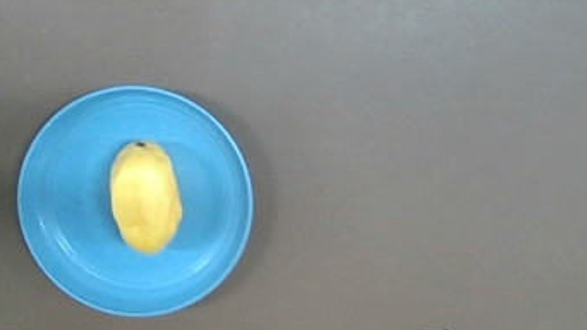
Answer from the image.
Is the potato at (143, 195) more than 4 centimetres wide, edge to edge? yes
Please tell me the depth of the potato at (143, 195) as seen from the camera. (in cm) About 51.6 centimetres from the camera.
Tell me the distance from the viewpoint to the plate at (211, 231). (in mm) It's about 576 millimetres away.
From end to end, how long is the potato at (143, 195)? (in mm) Around 91 millimetres, longest side.
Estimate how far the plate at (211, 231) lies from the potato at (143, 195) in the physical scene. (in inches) My estimate is 3.4 inches.
